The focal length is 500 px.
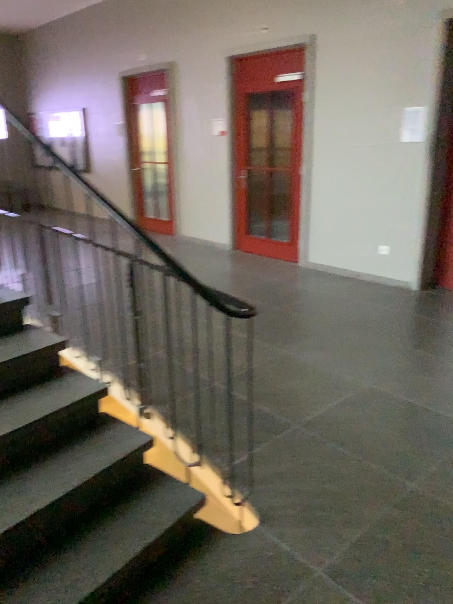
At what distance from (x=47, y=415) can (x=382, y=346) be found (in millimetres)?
2521

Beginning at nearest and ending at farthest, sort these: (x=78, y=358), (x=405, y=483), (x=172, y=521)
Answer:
1. (x=172, y=521)
2. (x=405, y=483)
3. (x=78, y=358)

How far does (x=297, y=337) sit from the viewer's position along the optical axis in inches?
153

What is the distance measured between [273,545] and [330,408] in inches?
43.0

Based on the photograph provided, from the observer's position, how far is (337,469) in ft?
7.75

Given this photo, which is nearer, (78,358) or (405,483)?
(405,483)

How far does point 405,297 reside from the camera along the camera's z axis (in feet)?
15.5

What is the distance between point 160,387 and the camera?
3.10m

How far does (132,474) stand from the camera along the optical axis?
2.11 metres

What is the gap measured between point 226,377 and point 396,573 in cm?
115

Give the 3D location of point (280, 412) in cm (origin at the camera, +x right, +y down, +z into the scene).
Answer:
(32, 67, 285)

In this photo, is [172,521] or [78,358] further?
[78,358]

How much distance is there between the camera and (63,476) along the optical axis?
191 cm

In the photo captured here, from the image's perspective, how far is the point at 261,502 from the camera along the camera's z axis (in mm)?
2160

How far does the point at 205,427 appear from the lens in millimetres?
2688

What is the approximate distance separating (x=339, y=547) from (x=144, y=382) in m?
1.56

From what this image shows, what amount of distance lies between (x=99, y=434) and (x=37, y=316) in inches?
83.8

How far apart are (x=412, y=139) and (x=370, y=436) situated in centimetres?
327

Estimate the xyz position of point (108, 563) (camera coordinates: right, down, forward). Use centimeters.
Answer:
(-40, 92, 170)

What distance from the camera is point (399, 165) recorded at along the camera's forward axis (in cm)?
491

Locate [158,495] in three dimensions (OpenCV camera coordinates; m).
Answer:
(-0.27, 0.81, 2.01)

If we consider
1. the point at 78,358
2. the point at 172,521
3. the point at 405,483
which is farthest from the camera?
the point at 78,358

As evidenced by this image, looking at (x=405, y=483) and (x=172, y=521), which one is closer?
(x=172, y=521)
